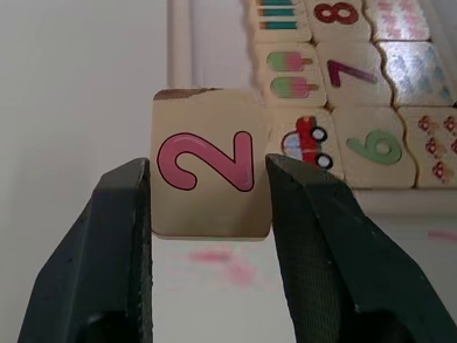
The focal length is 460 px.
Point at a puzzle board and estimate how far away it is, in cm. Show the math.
Pixel: (338, 43)
Edge pixels: (169, 58), (451, 54)
Span in pixels = sqrt((451 - 169)^2 + (58 - 54)^2) = 282 px
Physical span ≈ 13.2 cm
Depth = focal length * physical span / span in pixels = 460 * 13.2 / 282 = 21.5 cm
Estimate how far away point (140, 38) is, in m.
0.23
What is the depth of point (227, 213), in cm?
9.9
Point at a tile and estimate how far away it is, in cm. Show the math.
Pixel: (378, 160)
Edge pixels: (341, 154), (403, 141)
Span in pixels = sqrt((403 - 341)^2 + (154 - 141)^2) = 63 px
Physical span ≈ 2.7 cm
Depth = focal length * physical span / span in pixels = 460 * 2.7 / 63 = 19.7 cm
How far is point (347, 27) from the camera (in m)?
0.22
